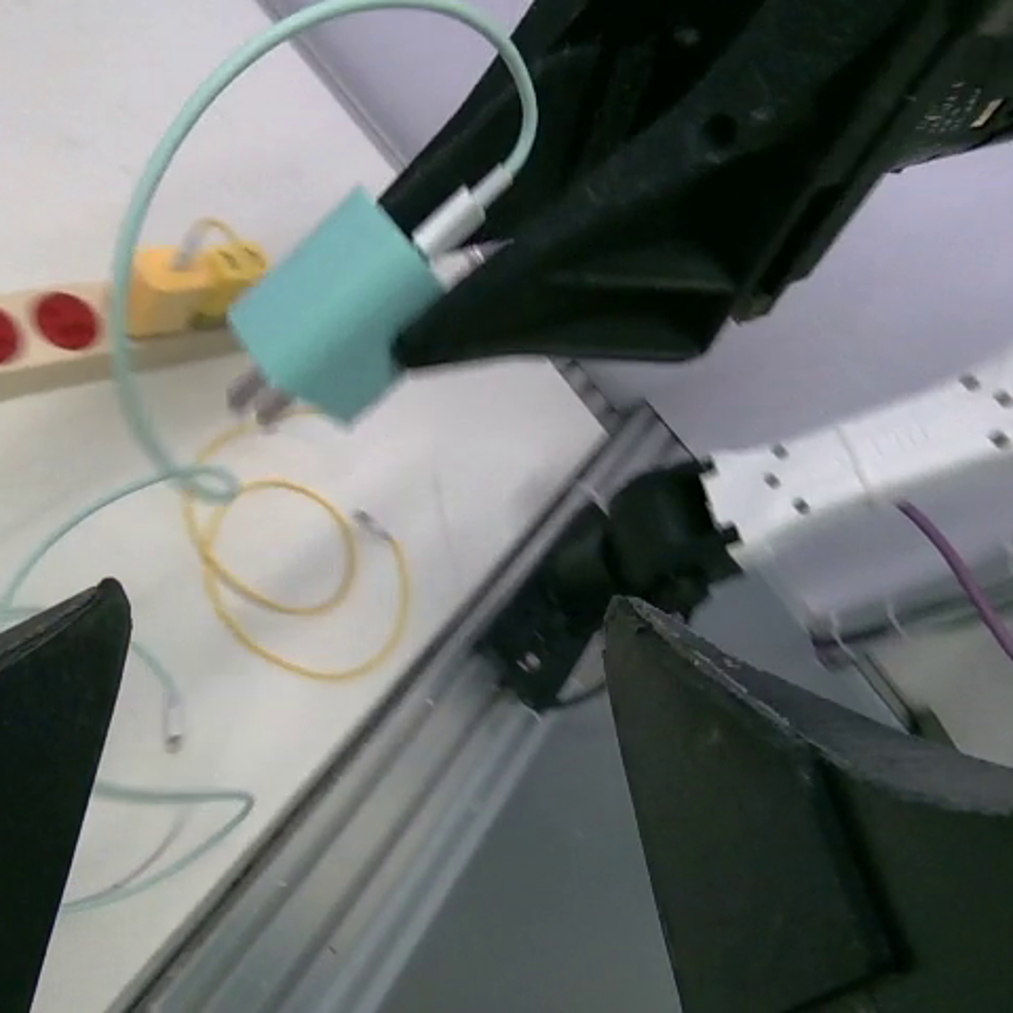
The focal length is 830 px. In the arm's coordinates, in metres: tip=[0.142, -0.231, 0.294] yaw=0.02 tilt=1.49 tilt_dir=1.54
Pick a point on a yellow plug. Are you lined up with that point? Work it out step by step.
Yellow plug: at (235, 264)
Where the gripper would land if lowered straight down: (1, 861)
Error right in the picture ≈ 0.024 m
Error up in the picture ≈ 0.310 m
Picture right, in the arm's axes = (cos(yaw), sin(yaw)) = (cos(0.02), sin(0.02)) = (1.000, 0.020)
Picture up, in the arm's axes = (-sin(yaw), cos(yaw)) = (-0.020, 1.000)
Move = error right × picture right + error up × picture up = 0.024 × (1.000, 0.020) + 0.310 × (-0.020, 1.000) = (0.018, 0.310) m
Target = tip + move = (0.142, -0.231) + (0.018, 0.310) = (0.160, 0.079) m
Distance to move = √(0.018² + 0.310²) = 0.311 m
Lined up (within 0.02 m)? 0.311 ≥ 0.02, so no
